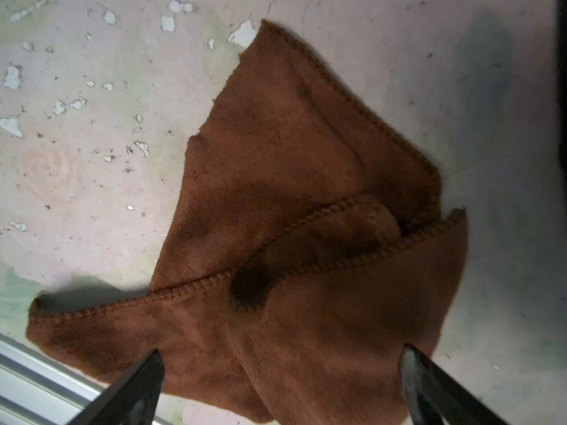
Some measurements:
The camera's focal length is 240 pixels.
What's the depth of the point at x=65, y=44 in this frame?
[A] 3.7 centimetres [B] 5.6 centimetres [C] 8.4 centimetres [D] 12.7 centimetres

D

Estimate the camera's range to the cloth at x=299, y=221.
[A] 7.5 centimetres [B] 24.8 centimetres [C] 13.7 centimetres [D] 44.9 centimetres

C

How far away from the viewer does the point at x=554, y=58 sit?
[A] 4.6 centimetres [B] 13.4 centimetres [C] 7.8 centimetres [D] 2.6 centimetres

B

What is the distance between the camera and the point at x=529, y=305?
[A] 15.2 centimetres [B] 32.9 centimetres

A

